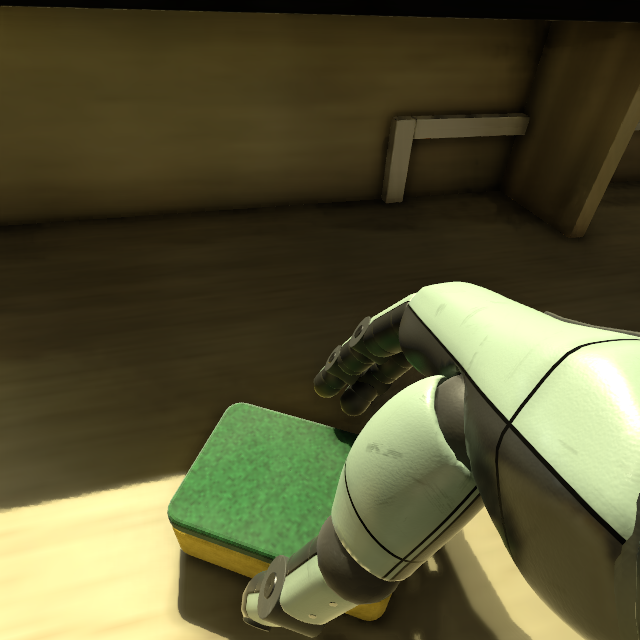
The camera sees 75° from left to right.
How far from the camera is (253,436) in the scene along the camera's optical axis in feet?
0.65

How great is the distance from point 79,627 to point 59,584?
2.1cm

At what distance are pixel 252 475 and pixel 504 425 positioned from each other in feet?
0.45

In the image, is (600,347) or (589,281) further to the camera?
(589,281)

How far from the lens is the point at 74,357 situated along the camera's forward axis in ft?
0.91

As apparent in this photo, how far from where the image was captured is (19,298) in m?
0.32

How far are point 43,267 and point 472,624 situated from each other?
15.52 inches

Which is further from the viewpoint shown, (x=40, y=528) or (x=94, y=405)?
(x=94, y=405)

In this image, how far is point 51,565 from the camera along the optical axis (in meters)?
0.18

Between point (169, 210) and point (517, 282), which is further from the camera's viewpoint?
point (169, 210)

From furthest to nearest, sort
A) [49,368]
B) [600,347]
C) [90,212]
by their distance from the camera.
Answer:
[90,212]
[49,368]
[600,347]

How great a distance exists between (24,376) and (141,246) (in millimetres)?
168

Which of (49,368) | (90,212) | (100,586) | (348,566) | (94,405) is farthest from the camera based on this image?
(90,212)

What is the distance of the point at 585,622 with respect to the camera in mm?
54

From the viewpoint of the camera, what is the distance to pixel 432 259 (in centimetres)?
39.2

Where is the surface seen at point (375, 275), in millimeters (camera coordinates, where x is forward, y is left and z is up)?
(367, -49, 39)

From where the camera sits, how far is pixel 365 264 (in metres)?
0.38

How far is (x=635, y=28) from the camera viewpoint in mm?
342

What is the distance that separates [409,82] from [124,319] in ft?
1.17

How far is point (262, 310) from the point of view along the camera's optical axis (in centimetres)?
32.3

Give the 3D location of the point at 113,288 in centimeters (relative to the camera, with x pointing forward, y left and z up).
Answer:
(33.9, 16.8, 2.6)

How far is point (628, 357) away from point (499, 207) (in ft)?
1.57

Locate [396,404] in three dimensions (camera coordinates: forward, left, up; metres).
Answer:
(0.093, -0.017, -0.019)
